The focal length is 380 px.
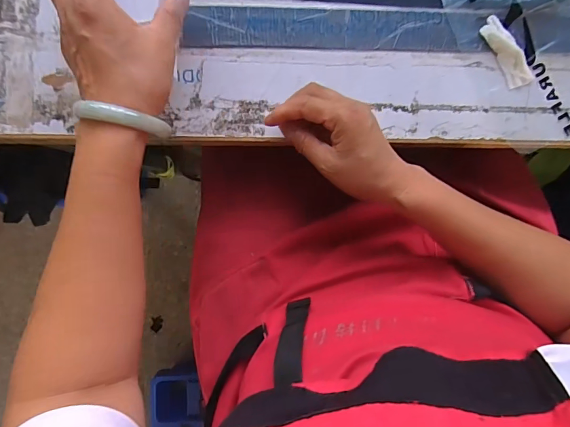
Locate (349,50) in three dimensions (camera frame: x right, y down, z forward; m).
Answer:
(0.066, -0.163, 0.386)

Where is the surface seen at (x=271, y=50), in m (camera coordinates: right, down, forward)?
(-0.013, -0.161, 0.386)

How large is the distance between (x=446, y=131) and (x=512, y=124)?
71 millimetres

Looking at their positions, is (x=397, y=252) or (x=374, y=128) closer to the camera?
(x=374, y=128)

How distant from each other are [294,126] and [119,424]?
27.5 cm

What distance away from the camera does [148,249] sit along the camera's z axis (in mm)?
1131

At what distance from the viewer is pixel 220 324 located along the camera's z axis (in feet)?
1.409

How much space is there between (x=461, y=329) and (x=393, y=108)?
224 mm

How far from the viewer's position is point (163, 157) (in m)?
0.897

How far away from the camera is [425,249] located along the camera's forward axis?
431 millimetres

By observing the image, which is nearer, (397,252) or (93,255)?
(93,255)

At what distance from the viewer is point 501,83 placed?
386 millimetres

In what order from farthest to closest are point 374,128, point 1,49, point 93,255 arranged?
point 1,49, point 374,128, point 93,255

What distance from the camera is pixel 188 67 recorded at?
1.269ft

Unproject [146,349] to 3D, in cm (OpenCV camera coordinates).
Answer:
(-39.6, 39.1, 111.2)

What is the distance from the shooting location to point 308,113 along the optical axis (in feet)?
1.092

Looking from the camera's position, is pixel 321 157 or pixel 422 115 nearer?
pixel 321 157

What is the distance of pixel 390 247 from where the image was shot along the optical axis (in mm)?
406

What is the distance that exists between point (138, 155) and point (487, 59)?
1.147ft

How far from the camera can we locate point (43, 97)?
383 millimetres

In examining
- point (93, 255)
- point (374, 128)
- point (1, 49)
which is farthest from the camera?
point (1, 49)

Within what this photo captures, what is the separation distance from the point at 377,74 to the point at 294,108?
110 mm

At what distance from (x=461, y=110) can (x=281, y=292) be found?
0.267 meters
